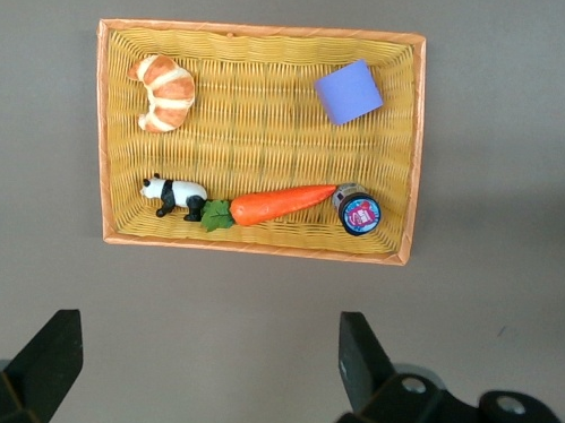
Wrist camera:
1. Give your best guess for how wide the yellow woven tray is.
roughly 28 cm
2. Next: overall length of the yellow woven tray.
around 40 cm
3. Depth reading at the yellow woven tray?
I'd say 58 cm.
